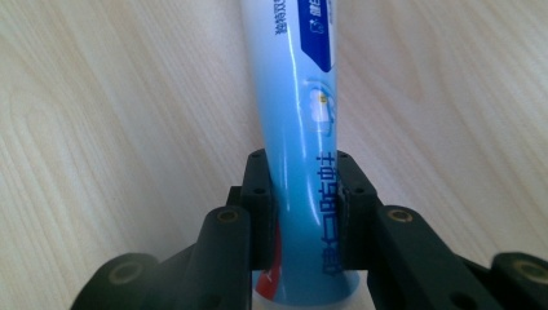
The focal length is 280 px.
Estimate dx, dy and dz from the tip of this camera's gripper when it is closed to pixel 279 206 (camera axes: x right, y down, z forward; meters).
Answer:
(-0.007, 0.009, -0.029)

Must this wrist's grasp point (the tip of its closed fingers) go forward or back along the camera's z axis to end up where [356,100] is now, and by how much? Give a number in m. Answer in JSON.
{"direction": "forward", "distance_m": 0.026}

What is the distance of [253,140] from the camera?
0.444 feet

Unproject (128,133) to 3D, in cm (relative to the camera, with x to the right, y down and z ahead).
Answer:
(-7.0, -1.0, 13.5)

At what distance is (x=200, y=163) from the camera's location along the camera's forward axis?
133mm

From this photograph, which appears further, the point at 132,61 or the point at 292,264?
the point at 132,61

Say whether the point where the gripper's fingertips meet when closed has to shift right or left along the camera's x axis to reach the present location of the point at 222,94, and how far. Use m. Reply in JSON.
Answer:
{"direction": "left", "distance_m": 0.034}

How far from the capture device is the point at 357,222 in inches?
2.97

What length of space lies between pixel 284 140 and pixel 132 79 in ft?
0.317

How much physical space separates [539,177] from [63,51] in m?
0.242

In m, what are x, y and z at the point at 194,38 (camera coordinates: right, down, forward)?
(-0.040, -0.059, 0.142)

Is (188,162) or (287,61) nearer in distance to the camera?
(287,61)

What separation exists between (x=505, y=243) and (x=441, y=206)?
0.034 metres

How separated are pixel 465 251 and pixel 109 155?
0.173 m

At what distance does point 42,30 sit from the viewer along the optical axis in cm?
14.1

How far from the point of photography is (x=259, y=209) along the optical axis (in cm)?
7.5

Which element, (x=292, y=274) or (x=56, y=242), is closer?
(x=292, y=274)

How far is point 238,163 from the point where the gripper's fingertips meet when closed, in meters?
0.033

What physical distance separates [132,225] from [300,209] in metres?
0.089

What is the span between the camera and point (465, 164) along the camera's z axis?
135 millimetres

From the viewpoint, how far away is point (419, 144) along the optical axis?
0.136 metres

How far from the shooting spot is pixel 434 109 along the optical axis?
13.8cm

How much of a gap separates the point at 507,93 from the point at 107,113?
0.648 ft

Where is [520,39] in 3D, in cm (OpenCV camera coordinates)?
(12.6, -5.9, 14.3)

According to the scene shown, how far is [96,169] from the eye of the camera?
13.2 centimetres
